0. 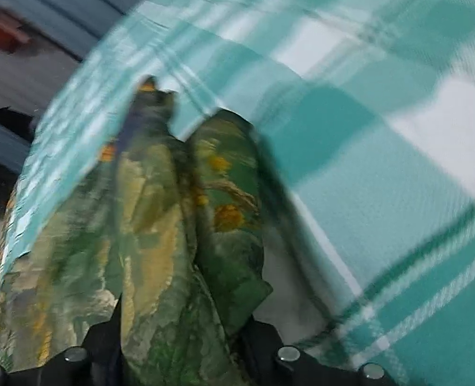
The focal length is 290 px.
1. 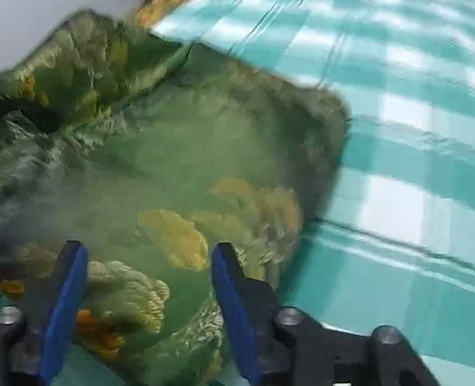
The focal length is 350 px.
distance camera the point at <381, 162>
Looks like 35.3 centimeters.
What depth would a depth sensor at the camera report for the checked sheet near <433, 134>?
That's 38.1 centimeters.
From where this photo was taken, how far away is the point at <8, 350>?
I'd say 5.9 centimeters.
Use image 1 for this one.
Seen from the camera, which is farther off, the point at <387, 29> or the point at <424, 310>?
It would be the point at <387, 29>.
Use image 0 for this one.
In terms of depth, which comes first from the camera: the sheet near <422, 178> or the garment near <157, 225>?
I'd say the garment.
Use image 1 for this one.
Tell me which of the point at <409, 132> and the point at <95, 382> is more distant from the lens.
I think the point at <409, 132>.
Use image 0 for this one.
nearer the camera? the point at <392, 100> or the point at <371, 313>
It's the point at <371, 313>.
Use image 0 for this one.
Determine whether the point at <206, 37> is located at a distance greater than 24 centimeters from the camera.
Yes.
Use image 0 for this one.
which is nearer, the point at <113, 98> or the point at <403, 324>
The point at <403, 324>, it seems.
